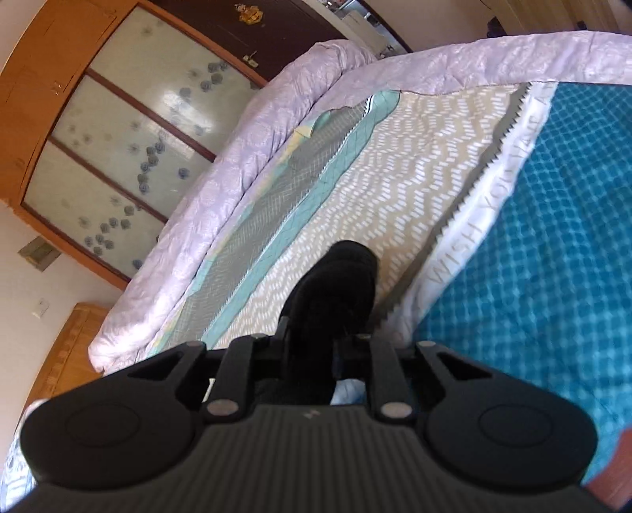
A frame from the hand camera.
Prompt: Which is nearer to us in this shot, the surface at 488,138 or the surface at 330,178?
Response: surface at 488,138

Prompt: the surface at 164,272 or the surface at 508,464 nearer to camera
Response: surface at 508,464

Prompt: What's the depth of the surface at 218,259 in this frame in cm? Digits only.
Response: 79.9

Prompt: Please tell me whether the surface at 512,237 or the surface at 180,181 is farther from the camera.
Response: surface at 180,181

